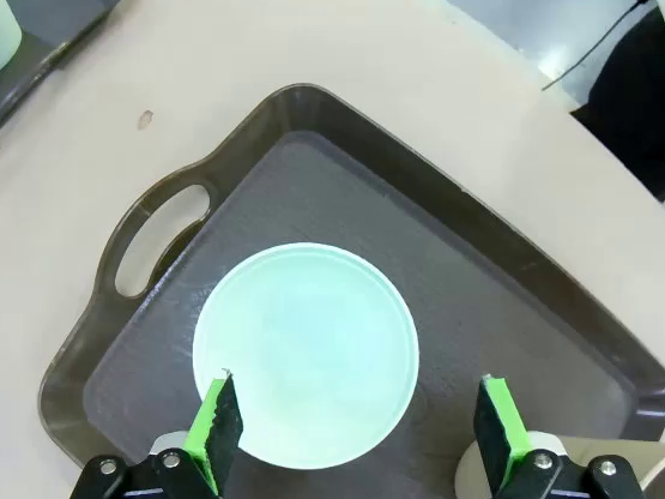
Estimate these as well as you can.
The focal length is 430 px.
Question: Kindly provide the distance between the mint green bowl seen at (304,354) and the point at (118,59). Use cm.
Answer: 26.7 centimetres

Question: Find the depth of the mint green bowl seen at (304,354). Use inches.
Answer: 8.6 inches

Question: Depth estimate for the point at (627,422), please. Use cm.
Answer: 26.8 centimetres

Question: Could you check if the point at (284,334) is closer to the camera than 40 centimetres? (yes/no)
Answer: Yes

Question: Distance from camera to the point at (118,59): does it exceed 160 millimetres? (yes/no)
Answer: Yes

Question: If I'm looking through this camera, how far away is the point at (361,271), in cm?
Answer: 22.0 centimetres

